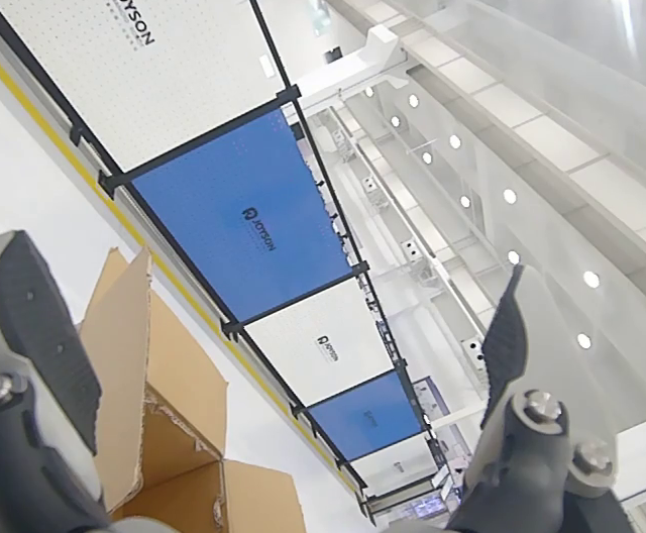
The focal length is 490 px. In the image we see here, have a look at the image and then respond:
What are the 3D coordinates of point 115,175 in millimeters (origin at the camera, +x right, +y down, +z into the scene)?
(-1134, -502, 2527)

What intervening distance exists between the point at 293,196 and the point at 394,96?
6.169 metres

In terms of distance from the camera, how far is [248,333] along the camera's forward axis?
372.7 cm

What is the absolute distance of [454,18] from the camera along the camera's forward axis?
25.487 feet

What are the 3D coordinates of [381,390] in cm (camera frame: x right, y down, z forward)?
(52.6, 112.9, 453.2)

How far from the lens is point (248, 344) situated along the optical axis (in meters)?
3.821

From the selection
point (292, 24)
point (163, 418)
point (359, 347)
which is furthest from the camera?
point (292, 24)

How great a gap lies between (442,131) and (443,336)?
11.120ft

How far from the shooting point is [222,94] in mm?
2382

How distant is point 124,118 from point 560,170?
6160 millimetres

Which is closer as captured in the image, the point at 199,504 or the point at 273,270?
the point at 199,504

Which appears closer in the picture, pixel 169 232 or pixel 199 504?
pixel 199 504

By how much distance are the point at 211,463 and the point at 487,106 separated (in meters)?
7.791

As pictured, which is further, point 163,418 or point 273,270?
point 273,270

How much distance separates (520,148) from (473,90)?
115.8cm

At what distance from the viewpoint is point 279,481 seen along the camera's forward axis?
2.280 ft

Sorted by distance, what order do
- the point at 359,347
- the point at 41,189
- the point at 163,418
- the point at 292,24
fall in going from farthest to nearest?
1. the point at 292,24
2. the point at 359,347
3. the point at 41,189
4. the point at 163,418

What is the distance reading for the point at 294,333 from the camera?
3830 millimetres

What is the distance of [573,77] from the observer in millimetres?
6665

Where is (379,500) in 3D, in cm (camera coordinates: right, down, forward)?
(64.0, 270.6, 573.1)

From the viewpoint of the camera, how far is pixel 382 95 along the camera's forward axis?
8480 mm

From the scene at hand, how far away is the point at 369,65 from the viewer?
7.529 m

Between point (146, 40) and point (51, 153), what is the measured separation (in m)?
0.690
